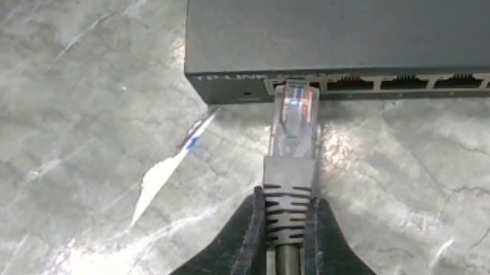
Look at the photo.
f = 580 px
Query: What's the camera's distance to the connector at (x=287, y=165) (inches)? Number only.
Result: 5.8
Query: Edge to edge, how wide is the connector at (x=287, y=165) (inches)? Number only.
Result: 0.5
